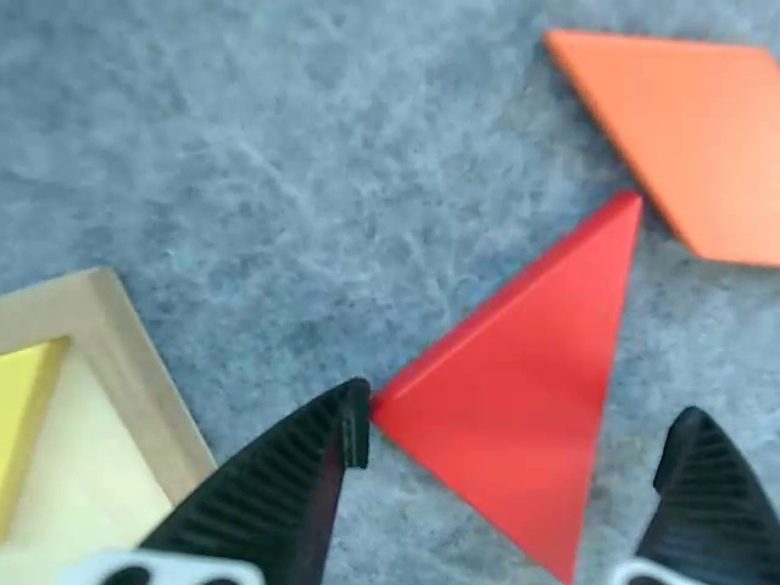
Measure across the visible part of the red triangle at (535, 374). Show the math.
Real span ≈ 3.8 cm
Opposite edges: (424, 354), (606, 388)
Span in the image = sqrt((606 - 424)^2 + (388 - 354)^2) = 185 px
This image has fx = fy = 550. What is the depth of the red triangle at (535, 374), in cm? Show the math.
Depth = focal length * real span / span in the image = 550 * 3.8 / 185 = 11.3 cm
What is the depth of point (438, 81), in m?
0.10
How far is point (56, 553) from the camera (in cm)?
14.3
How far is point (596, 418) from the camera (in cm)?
11.5
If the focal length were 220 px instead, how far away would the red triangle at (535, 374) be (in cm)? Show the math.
Depth = focal length * real span / span in the image = 220 * 3.8 / 185 = 4.5 cm
